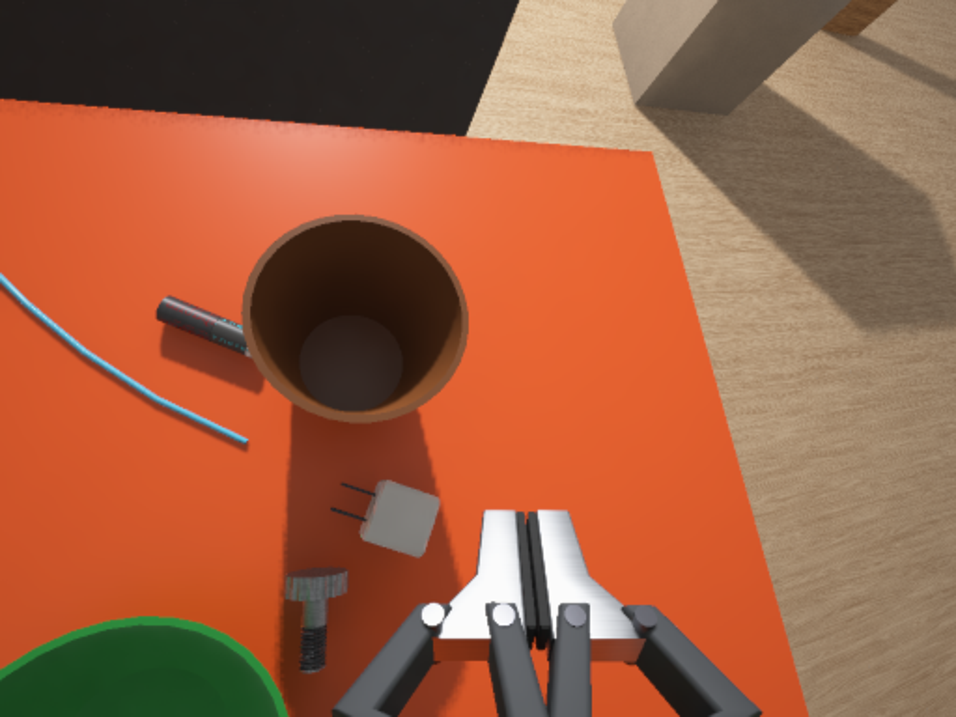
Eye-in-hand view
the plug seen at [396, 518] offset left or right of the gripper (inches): 2.1 to the left
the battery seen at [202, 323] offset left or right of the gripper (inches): 6.0 to the left
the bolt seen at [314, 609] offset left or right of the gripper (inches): 3.5 to the left
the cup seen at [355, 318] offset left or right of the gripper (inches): 3.3 to the left
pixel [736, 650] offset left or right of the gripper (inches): 6.0 to the right
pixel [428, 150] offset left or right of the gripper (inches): 1.8 to the left
